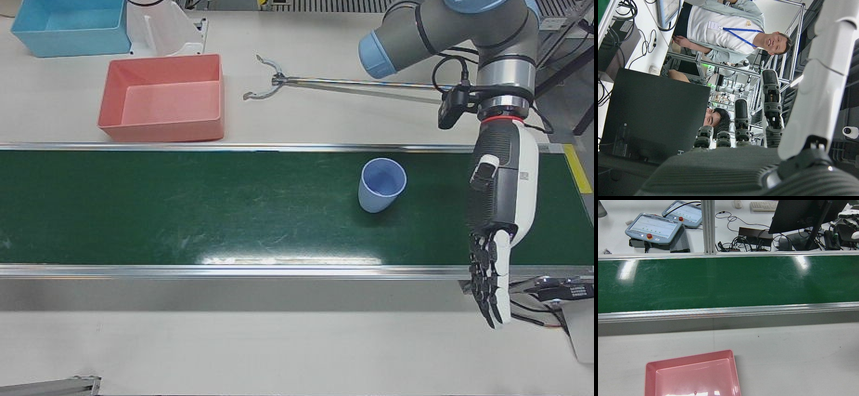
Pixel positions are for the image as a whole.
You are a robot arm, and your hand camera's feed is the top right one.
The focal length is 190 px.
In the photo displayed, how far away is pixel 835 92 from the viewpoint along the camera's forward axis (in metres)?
0.075

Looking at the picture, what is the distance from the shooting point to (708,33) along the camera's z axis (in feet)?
4.959

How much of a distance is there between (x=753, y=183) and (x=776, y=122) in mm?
117

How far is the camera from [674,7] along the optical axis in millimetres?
1123

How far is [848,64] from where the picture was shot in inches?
3.03

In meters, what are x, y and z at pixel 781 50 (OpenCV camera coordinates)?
(0.420, -0.390, 1.509)

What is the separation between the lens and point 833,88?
7.5 cm

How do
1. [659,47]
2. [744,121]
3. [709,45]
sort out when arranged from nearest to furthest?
1. [744,121]
2. [659,47]
3. [709,45]

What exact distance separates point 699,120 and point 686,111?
4.9 cm

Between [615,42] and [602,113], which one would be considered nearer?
[615,42]

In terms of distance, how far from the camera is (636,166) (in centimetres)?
54.1

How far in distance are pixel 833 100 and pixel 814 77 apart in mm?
12

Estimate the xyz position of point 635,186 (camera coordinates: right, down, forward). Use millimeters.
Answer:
(-315, 291, 631)

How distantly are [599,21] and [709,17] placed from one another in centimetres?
133.4

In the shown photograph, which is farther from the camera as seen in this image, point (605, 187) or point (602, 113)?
point (602, 113)

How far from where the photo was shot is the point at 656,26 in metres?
1.008

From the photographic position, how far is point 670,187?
74mm
